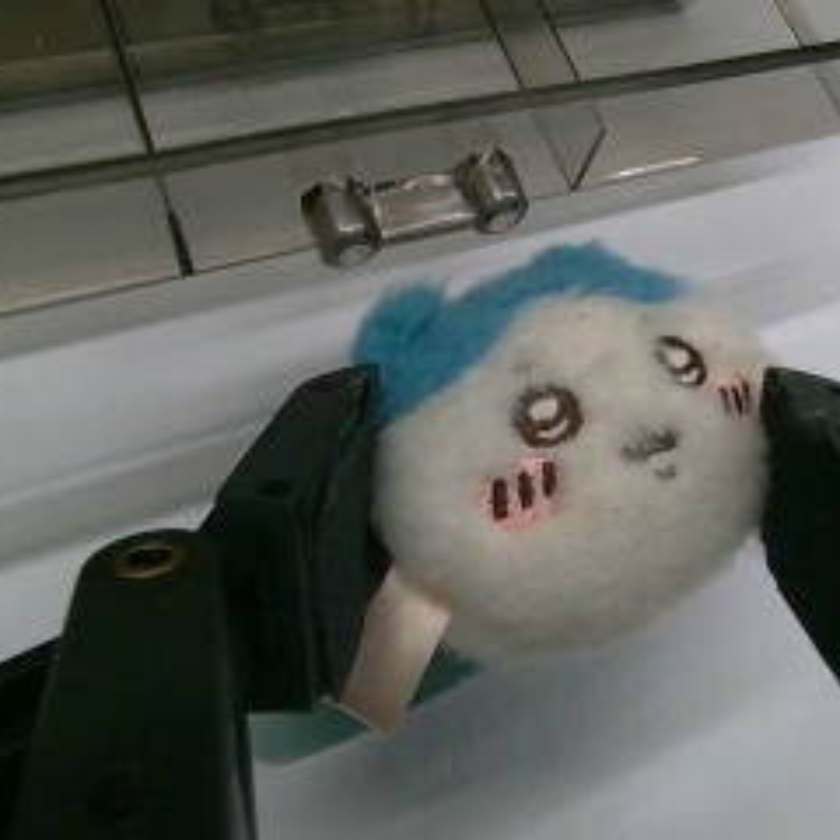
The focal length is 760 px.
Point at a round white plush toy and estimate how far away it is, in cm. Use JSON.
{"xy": [568, 446], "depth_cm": 7.9}
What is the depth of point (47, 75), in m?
0.161
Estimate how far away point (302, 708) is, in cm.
7.2
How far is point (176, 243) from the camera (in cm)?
11.2
